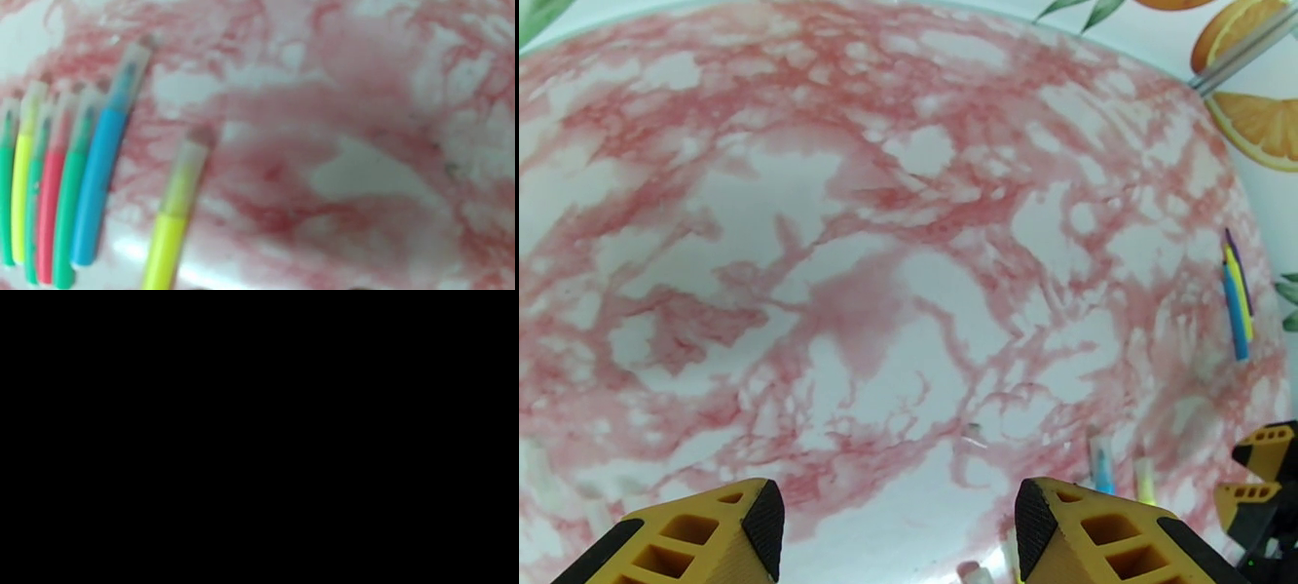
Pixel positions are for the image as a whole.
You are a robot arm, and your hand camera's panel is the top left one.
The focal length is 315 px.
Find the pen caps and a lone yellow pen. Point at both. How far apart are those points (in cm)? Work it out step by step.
Pen caps: pixel (194, 151), depth ≈ 14.9 cm
Lone yellow pen: pixel (177, 223), depth ≈ 14.3 cm
Offset in the image plane ≈ 3.6 cm
Depth offset = 14.9 - 14.3 = 0.6 cm
Distance = √(offset in the image plane² + depth offset²) = √(3.6² + 0.6²) = 3.6 cm
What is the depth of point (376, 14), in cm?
14.1
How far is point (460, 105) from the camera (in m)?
0.138
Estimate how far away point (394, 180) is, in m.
0.142
